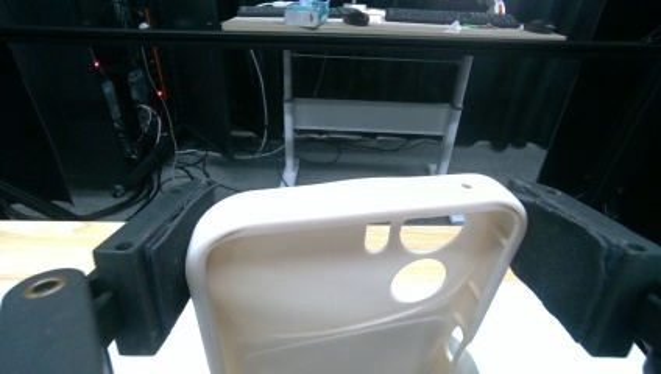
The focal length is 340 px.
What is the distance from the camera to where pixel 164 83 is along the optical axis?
179.6cm

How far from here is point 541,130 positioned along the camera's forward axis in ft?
6.49

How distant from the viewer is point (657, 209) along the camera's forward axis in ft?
3.15

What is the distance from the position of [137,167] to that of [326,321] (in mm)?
1766

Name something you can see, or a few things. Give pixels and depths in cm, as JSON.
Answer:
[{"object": "cream phone case", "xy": [298, 312], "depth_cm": 9.0}]

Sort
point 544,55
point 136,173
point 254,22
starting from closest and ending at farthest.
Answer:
point 544,55, point 254,22, point 136,173

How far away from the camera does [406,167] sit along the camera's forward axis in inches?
72.47

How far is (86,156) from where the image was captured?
133.5 cm

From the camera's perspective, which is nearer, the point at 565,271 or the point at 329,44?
the point at 565,271

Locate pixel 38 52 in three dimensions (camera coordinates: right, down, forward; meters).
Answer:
(-0.929, -0.430, 1.074)

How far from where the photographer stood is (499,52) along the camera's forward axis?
0.87m

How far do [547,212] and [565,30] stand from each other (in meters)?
2.08

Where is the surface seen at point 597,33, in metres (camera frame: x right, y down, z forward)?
(0.691, -0.395, 0.866)

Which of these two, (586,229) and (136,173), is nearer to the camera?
(586,229)

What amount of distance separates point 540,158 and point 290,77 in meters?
1.53

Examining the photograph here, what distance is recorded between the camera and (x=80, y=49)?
1204 millimetres

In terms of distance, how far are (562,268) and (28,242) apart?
431 mm

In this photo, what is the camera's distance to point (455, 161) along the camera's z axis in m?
1.92
